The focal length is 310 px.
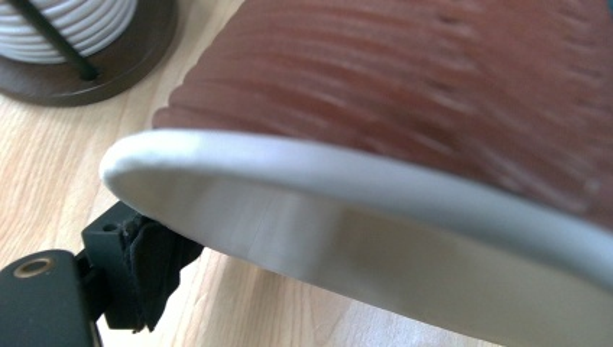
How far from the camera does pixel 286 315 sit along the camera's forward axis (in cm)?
14.3

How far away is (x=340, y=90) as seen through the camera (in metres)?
0.04

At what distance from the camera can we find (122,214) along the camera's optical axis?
70 mm

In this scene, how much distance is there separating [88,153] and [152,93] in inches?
1.63

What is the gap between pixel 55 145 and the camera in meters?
0.15

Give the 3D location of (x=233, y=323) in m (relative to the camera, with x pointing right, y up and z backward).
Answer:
(-0.032, -0.066, -0.139)

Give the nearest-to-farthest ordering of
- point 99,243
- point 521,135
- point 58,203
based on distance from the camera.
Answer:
point 521,135 < point 99,243 < point 58,203

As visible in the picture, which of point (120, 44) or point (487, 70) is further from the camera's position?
point (120, 44)

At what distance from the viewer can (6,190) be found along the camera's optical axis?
0.454 feet

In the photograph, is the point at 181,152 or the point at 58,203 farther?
the point at 58,203

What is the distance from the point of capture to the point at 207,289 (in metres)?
0.14

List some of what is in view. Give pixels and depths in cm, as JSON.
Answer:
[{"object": "cup", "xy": [433, 87], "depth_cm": 4.4}]

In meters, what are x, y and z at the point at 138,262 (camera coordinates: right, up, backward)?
(-0.037, -0.020, -0.069)

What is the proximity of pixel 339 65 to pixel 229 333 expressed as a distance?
0.432ft

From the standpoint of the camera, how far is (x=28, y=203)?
0.14 metres

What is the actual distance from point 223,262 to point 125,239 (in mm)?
82

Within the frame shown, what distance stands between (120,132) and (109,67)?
1.20 inches

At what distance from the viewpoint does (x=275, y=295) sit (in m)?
0.14
